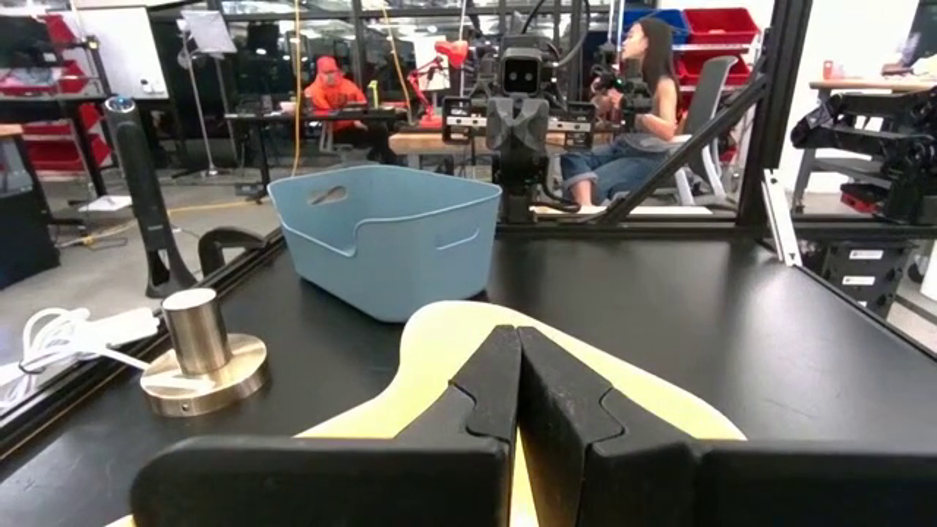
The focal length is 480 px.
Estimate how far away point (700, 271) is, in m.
0.647
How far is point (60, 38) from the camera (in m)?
3.608
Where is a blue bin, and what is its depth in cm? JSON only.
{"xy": [388, 226], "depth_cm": 45.5}
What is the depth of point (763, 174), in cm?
73.4
